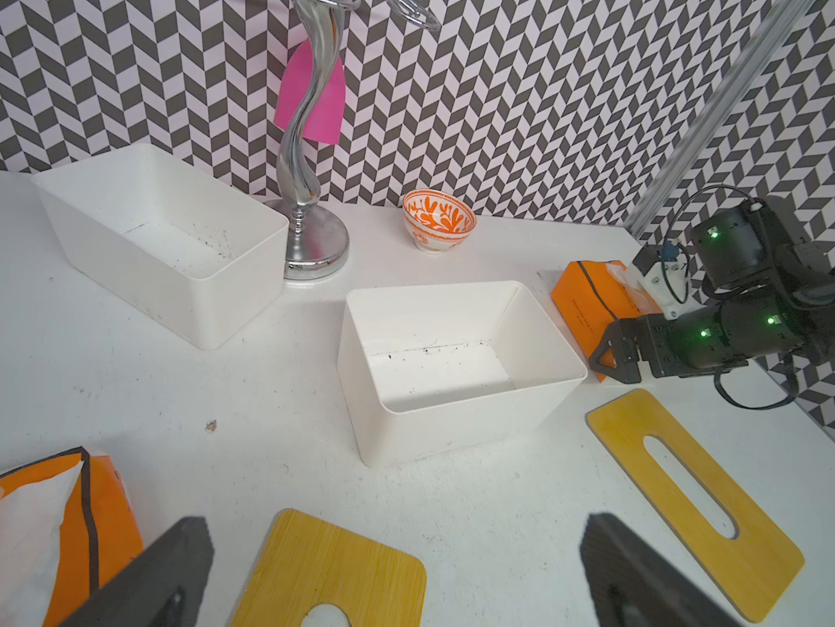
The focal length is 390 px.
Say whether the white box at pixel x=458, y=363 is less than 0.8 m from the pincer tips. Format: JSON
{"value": true}
